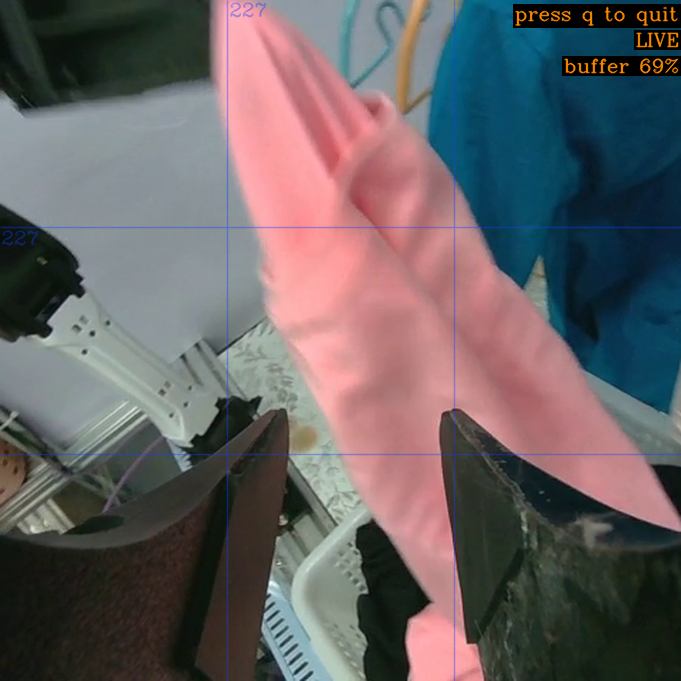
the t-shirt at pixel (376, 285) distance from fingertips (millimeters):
63
